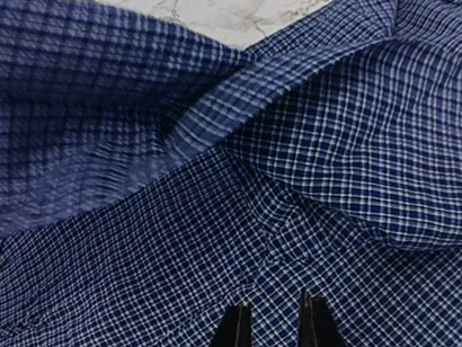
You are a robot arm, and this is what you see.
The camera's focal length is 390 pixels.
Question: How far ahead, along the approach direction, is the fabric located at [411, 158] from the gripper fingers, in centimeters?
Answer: Approximately 9.5 cm.

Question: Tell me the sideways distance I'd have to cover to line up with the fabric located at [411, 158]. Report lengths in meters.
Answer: Approximately 0.074 m to the right.

